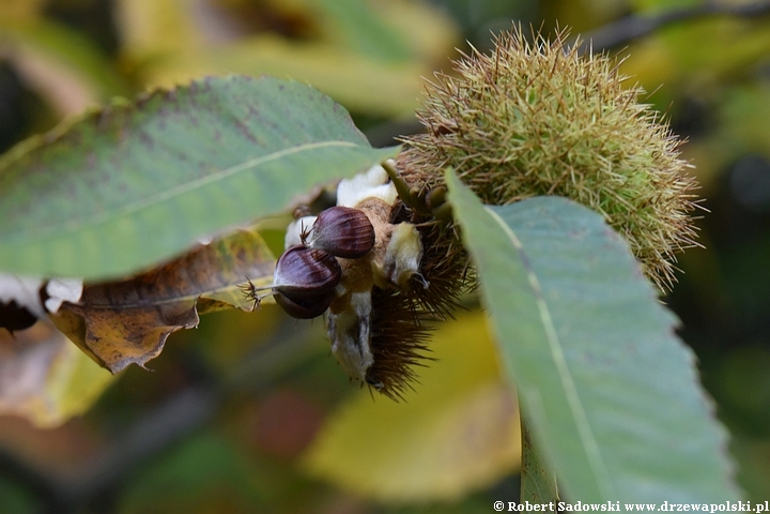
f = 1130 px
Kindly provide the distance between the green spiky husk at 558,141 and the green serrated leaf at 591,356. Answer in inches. 2.8
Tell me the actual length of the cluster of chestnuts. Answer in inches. 1.2
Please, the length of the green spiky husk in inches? 2.8
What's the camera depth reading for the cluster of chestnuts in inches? 10.4
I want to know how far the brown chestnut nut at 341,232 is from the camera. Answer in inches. 10.5
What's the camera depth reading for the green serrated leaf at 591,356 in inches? 8.4
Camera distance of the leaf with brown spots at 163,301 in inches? 10.7
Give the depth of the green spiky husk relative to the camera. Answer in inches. 10.5
